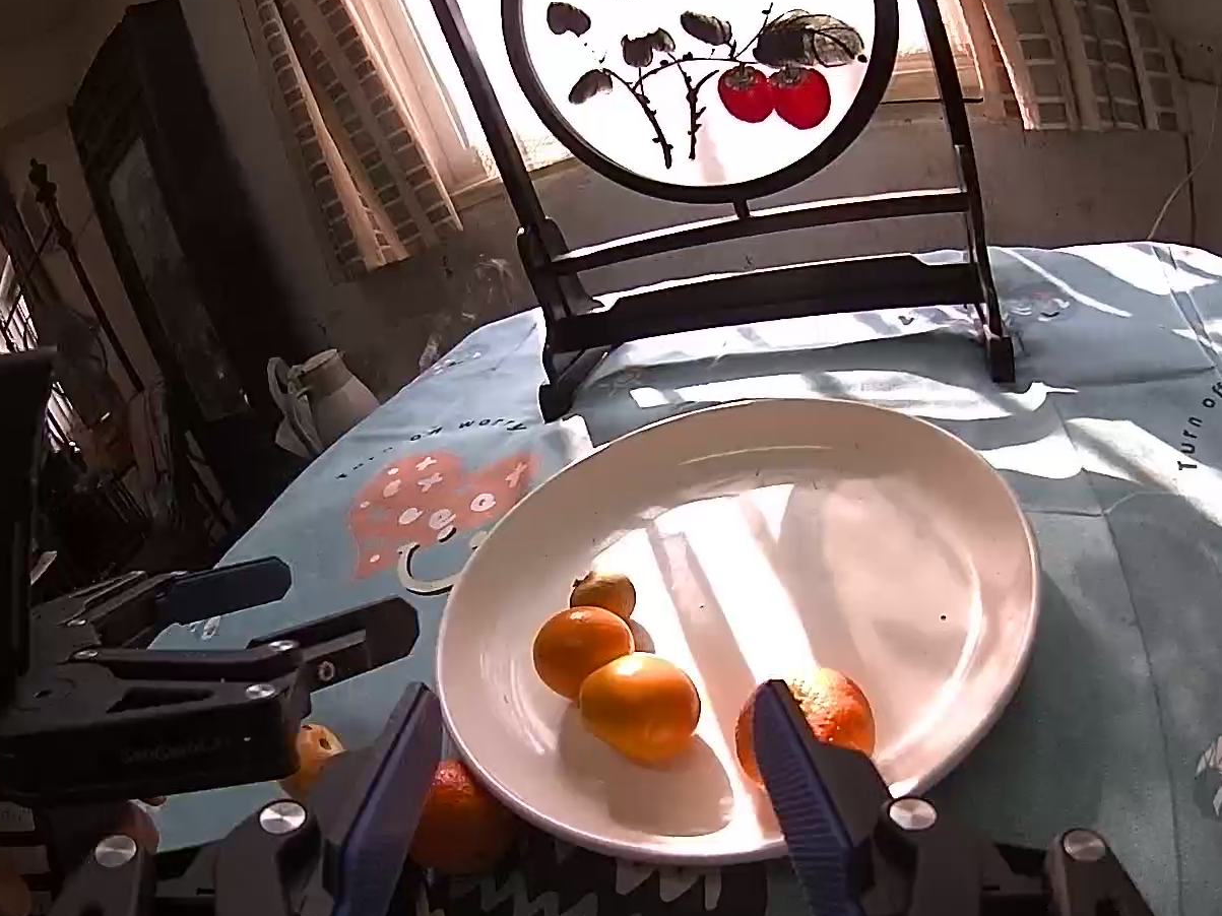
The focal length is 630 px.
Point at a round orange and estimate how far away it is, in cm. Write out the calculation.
Position in the image: (640, 704)
Opposite edges: (595, 671), (690, 739)
Size in pixels = √((690 − 595)² + (739 − 671)²) = 117 px
True size ≈ 4.1 cm
Distance = focal length × true size / size in pixels = 630 × 4.1 / 117 = 22.1 cm
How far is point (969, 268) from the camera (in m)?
0.37
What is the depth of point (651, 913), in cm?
17.9
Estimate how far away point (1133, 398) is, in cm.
26.2
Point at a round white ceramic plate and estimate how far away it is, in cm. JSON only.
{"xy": [775, 534], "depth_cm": 29.5}
